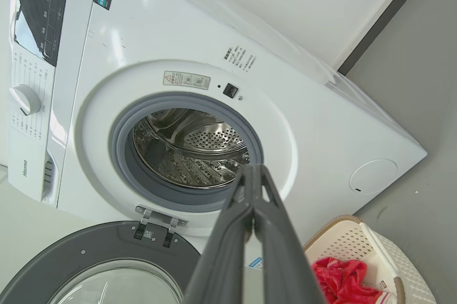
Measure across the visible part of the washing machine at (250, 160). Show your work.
Physical size ≈ 93.7 cm
Endpoints: (8, 160), (420, 160)
Size in pixels = 420 - 8 = 412 px
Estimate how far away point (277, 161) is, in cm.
54.4
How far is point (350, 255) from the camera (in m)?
0.589
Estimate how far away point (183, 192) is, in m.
0.673
